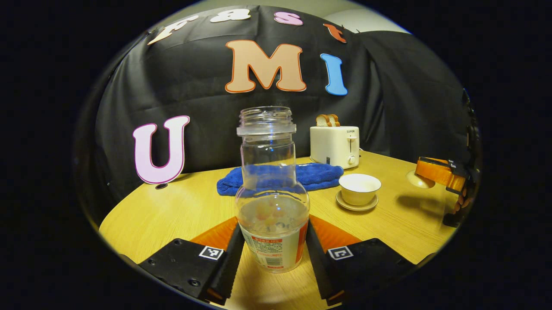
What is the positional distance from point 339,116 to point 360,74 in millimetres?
396

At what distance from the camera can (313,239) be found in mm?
91

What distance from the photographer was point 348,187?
0.229 meters

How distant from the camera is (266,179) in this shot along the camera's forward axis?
0.287 ft

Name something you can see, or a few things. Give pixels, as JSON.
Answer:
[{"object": "clear water bottle", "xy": [267, 172]}, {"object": "teacup", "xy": [359, 189]}]

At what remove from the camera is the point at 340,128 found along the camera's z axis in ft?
1.246

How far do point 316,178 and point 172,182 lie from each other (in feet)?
1.619

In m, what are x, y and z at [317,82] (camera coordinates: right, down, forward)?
(0.194, -0.401, 0.528)

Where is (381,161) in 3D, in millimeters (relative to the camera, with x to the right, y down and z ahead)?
(482, 14, 495)

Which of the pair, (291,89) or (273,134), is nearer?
(273,134)

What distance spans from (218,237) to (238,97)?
1.653 feet

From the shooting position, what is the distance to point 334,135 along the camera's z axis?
38.5 cm

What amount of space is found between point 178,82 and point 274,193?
23.39 inches

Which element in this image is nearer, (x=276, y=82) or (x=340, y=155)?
(x=340, y=155)

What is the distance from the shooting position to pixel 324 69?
1.701ft

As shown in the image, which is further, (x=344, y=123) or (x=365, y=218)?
(x=344, y=123)

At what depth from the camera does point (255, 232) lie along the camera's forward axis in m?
0.088

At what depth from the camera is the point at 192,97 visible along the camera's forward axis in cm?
40.4
